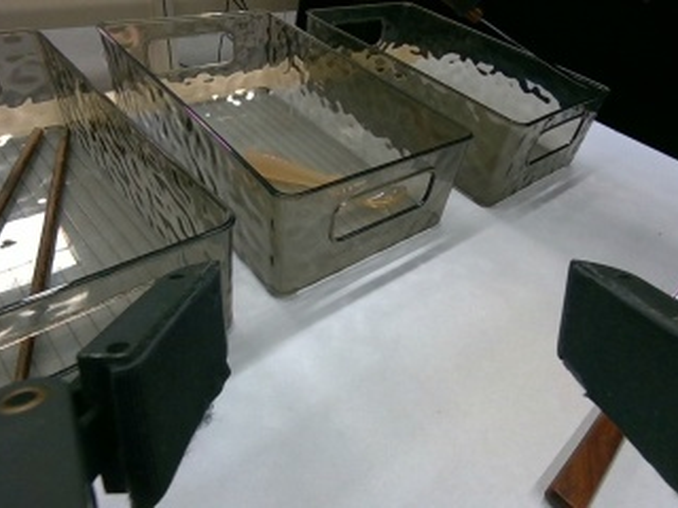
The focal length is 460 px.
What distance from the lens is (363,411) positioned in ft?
0.756

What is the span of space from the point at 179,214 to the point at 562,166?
35.6cm

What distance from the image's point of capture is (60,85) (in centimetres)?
34.2

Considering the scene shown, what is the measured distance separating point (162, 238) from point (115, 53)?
0.157m

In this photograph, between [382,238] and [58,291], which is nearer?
[58,291]

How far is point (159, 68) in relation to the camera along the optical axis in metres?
0.409

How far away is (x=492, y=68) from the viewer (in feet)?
1.580

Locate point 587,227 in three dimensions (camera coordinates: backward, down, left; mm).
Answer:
(-373, -22, -208)

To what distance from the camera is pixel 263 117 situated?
0.437 meters

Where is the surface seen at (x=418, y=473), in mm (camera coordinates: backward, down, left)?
(-210, 101, -37)

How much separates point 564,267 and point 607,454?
0.149 m

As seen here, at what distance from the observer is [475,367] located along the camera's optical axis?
0.844ft

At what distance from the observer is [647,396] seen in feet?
0.233

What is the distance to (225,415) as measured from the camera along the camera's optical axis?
0.724 ft

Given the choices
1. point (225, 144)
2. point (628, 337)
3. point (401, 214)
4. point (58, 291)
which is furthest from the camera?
point (401, 214)

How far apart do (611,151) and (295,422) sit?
0.456 m

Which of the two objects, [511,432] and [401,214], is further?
[401,214]

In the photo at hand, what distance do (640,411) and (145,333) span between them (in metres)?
0.080

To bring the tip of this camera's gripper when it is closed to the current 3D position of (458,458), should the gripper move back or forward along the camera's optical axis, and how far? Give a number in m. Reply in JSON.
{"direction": "forward", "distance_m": 0.105}

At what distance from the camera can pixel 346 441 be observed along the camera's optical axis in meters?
0.218

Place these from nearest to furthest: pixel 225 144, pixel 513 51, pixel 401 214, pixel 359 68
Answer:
1. pixel 225 144
2. pixel 401 214
3. pixel 359 68
4. pixel 513 51

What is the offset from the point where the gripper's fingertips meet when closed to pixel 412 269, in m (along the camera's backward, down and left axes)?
(-0.198, 0.003, -0.035)

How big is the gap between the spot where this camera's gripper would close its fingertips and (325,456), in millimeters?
132

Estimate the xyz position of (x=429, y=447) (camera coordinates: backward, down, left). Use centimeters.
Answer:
(-22.0, 9.4, -4.4)

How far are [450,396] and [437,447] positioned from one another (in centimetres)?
3.0

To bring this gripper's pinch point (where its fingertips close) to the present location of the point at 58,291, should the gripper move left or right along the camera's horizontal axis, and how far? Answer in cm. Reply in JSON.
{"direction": "left", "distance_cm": 11.4}

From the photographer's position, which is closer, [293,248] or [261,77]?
[293,248]
